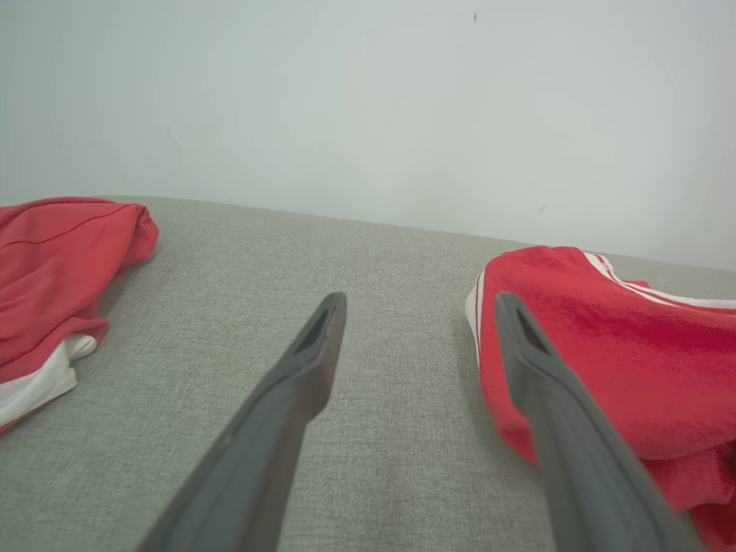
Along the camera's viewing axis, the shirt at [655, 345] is 15.1 cm out.
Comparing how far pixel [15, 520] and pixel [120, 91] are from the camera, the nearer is pixel [15, 520].
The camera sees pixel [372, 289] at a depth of 29.5 cm.
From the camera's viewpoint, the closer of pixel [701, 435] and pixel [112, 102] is pixel [701, 435].
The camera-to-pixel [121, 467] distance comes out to 17.7 cm.
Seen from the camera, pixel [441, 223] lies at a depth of 58.9 cm.
